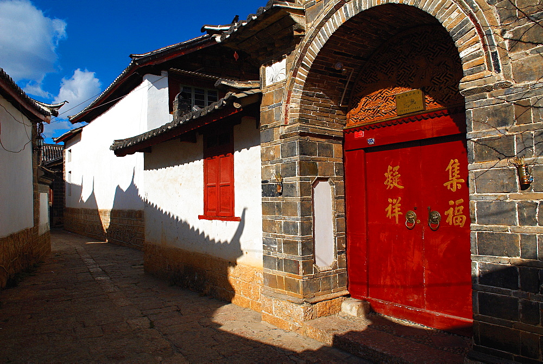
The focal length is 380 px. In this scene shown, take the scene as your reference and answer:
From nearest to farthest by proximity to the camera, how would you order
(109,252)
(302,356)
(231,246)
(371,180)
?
1. (302,356)
2. (371,180)
3. (231,246)
4. (109,252)

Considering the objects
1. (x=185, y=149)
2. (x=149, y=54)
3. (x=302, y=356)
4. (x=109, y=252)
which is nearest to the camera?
(x=302, y=356)

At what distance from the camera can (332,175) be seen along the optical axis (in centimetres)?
512

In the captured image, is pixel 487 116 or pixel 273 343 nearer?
pixel 487 116

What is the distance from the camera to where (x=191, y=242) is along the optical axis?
25.4 ft

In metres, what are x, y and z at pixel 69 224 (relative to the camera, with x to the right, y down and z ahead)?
(-13.07, 2.74, 24.44)

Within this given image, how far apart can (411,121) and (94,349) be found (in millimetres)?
4775

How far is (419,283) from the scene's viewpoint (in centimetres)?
437

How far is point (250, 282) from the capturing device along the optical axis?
19.7 ft

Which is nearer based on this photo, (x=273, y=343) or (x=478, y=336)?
(x=478, y=336)

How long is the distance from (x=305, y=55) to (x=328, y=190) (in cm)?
178

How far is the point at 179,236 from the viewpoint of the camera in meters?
8.24

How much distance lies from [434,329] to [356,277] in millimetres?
1162

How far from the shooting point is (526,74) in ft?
9.60

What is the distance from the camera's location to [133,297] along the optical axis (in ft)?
24.2

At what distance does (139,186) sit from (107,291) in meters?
6.84

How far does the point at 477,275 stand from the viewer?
123 inches

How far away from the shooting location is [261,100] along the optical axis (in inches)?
216

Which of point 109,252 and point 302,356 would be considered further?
point 109,252

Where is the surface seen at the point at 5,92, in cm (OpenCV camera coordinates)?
(-598, -201, 849)

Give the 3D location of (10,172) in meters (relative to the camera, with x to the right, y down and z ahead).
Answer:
(-6.23, -0.23, 9.02)

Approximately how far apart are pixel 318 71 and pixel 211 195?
3.32 metres

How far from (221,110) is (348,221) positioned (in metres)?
2.52
